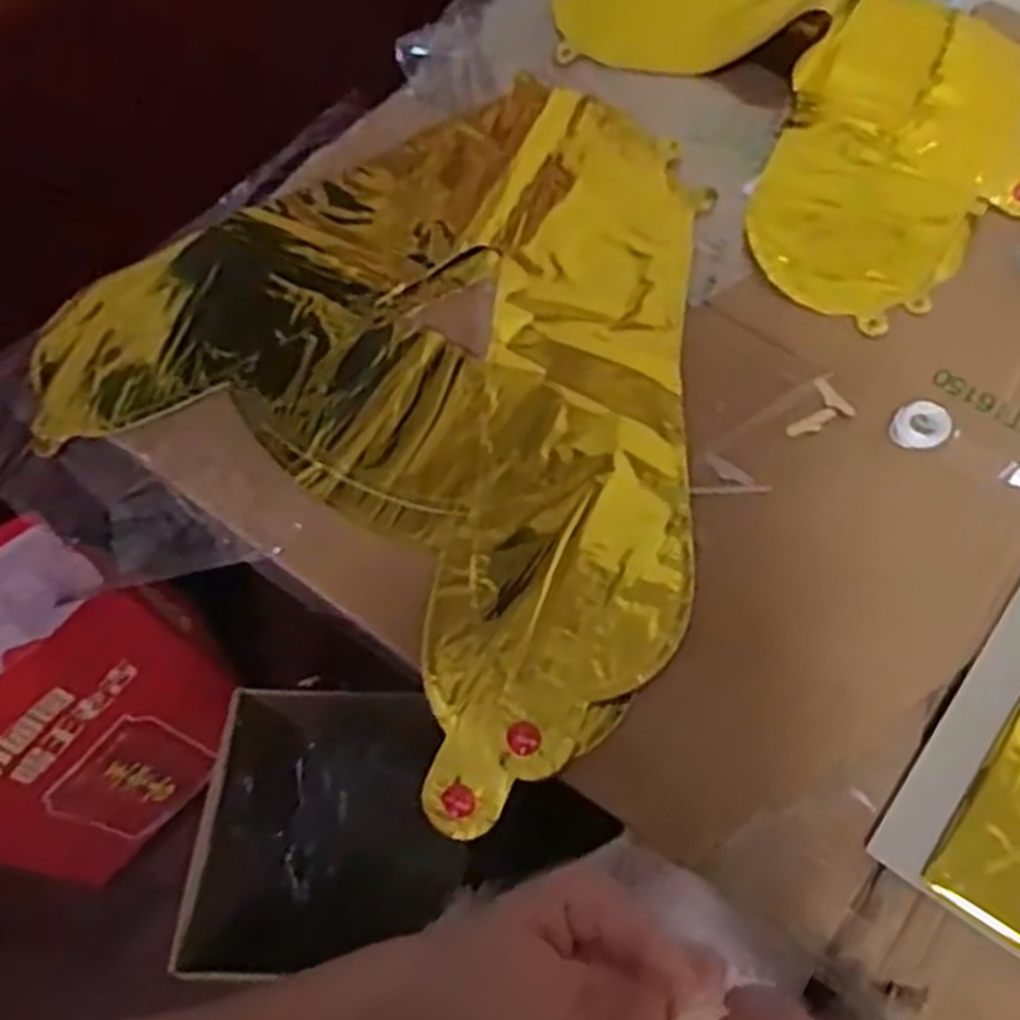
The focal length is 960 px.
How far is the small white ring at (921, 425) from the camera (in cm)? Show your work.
Opposite edges: (888, 426), (953, 426)
Actual span ≈ 3.3 cm
Span in pixels = 953 − 888 = 65 px
Distance from the camera = focal length × actual span / span in pixels = 960 × 3.3 / 65 = 48.7 cm
